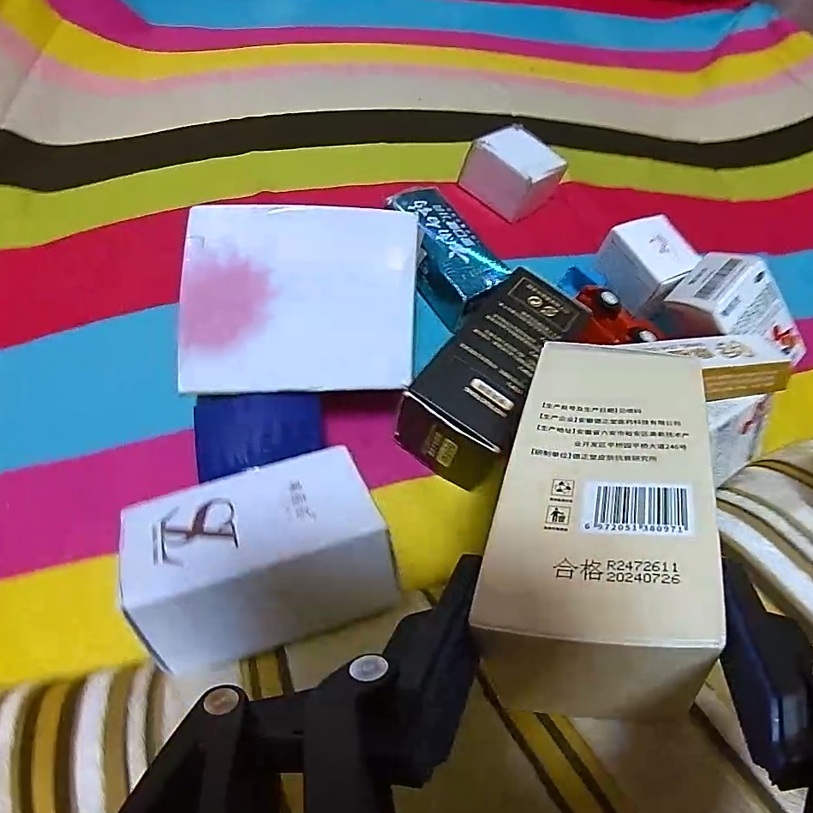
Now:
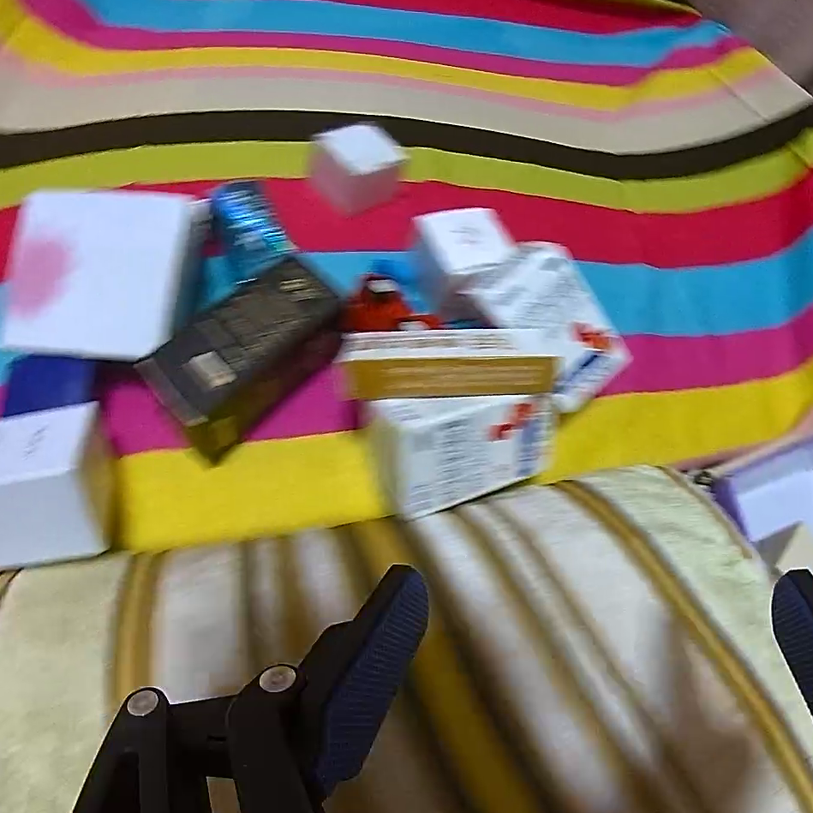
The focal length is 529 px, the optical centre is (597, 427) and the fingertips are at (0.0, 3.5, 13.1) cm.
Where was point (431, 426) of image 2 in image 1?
[713, 430]
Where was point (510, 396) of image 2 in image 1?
[755, 396]
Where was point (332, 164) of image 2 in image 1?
[503, 171]
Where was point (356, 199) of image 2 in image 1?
[523, 204]
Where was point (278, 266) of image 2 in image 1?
[511, 282]
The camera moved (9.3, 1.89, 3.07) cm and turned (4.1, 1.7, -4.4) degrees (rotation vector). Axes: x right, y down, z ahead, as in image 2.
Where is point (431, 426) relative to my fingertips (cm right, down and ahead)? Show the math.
Match in image 1: (713, 430)
Lens distortion: small
Without the rotation = (713, 430) rotated by (-4.1, -1.7, 4.4) degrees = (695, 476)
Shift in x = 695 - 431 = 264 px
Pixels from centre = 695 - 597 = 98 px
Depth = (focal length * move right - pixels from centre * move ahead) / shift = (529 * 9.3 - 98 * 3.07) / 264 = (4919.7 - 300.86) / 264 = 4618.84 / 264 = 17.5 cm
Right of the camera: about -5.7 cm
Down from the camera: about 0.0 cm
Offset = (right, down, depth) - fingertips = (-5.7, 0.0, 17.5) - (0.0, 3.5, 13.1) = (-5.7, -3.5, 4.4) cm
Between the fingers? no
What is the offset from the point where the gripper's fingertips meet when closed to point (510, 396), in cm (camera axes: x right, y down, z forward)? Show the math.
Match in image 1: (755, 396)
Lens distortion: small
Without the rotation = (755, 396) rotated by (-4.1, -1.7, 4.4) degrees = (738, 445)
Shift in x = 738 - 510 = 228 px
Pixels from centre = 738 - 597 = 141 px
Depth = (focal length * move right - pixels from centre * move ahead) / shift = (529 * 9.3 - 141 * 3.07) / 228 = (4919.7 - 432.87) / 228 = 4486.83 / 228 = 19.7 cm
Right of the camera = (x - centre x) * depth / focal length = (510 - 597) * 19.7 / 529 = -3.2 cm
Down from the camera = (y - centre y) * depth / focal length = (396 - 427) * 19.7 / 529 = -1.2 cm
Offset = (right, down, depth) - fingertips = (-3.2, -1.2, 19.7) - (0.0, 3.5, 13.1) = (-3.2, -4.7, 6.6) cm
Between the fingers? no
